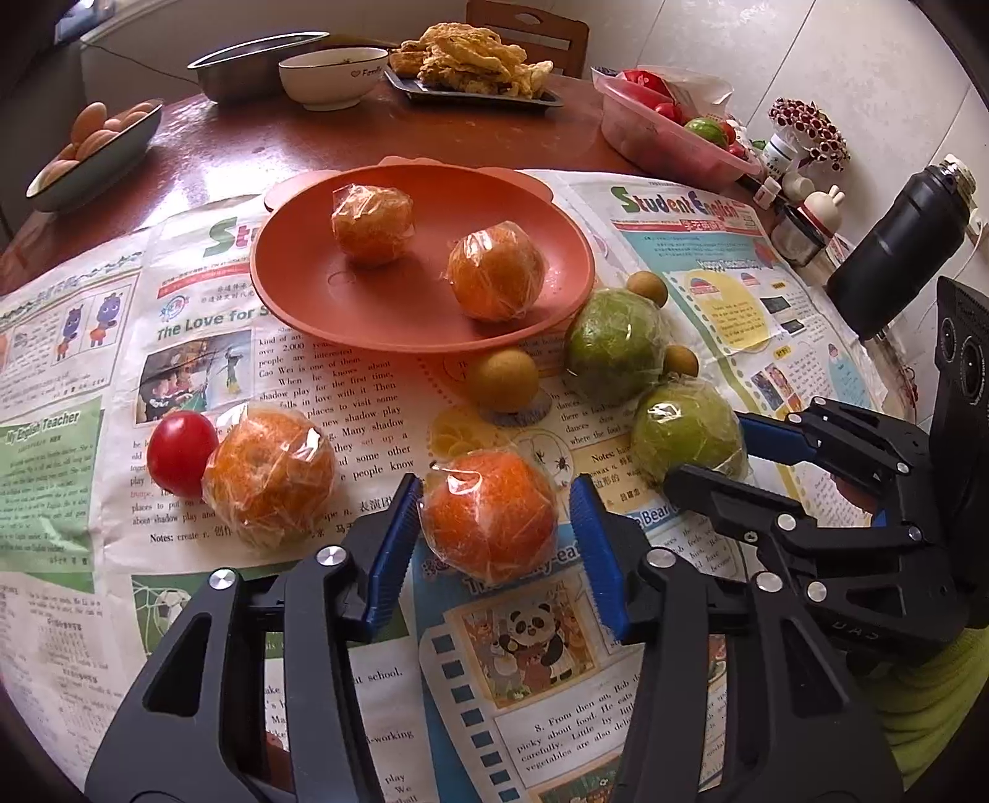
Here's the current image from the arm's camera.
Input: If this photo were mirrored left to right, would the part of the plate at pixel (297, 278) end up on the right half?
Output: yes
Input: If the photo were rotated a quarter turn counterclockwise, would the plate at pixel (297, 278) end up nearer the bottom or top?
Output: bottom
